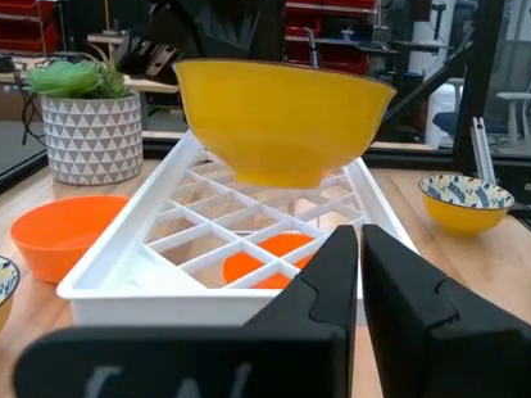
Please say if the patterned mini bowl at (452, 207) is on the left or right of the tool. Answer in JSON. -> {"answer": "right"}
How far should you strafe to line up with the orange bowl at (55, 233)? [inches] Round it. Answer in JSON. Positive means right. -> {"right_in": -11}
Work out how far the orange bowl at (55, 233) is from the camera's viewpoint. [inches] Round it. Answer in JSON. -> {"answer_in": 17}
